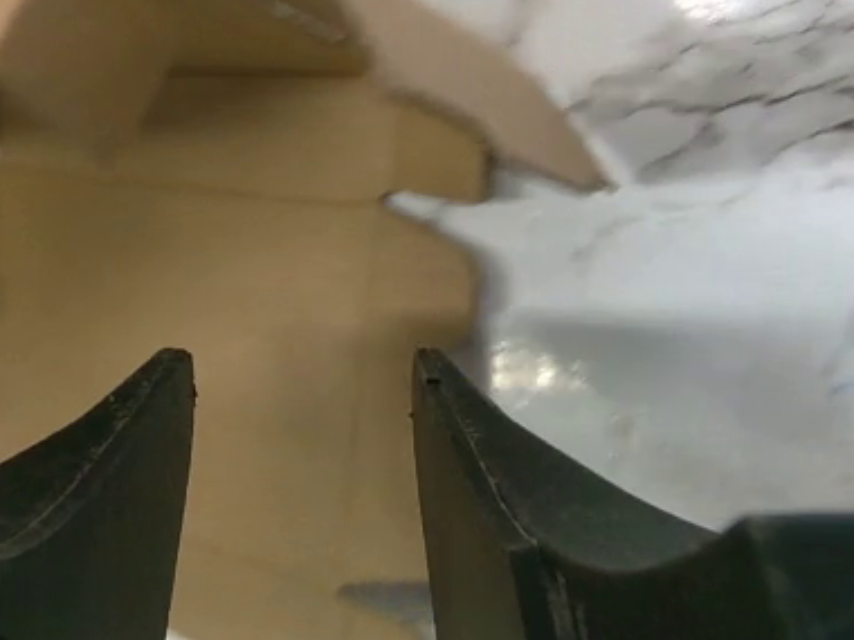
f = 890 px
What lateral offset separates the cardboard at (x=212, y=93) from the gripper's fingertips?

2.1 cm to the left.

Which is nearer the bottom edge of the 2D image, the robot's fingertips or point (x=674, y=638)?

Point (x=674, y=638).

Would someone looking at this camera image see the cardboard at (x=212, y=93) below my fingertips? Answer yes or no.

No.

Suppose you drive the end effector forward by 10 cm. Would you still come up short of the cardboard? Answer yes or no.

No.

